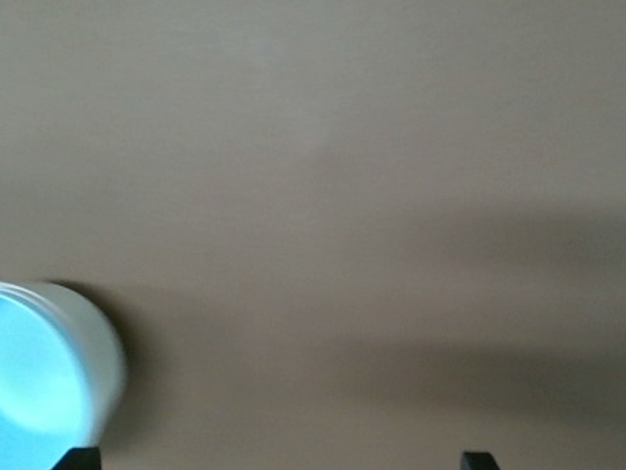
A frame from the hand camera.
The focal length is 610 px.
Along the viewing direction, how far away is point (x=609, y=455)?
Roughly 32.5 cm from the viewpoint.

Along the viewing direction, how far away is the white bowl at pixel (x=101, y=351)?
Roughly 35.0 cm from the viewpoint.

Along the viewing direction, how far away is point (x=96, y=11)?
Roughly 34.7 cm from the viewpoint.

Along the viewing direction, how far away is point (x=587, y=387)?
Roughly 32.1 cm from the viewpoint.

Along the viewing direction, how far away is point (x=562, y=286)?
Roughly 31.6 cm from the viewpoint.

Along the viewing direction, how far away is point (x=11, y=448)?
Roughly 36.6 cm from the viewpoint.

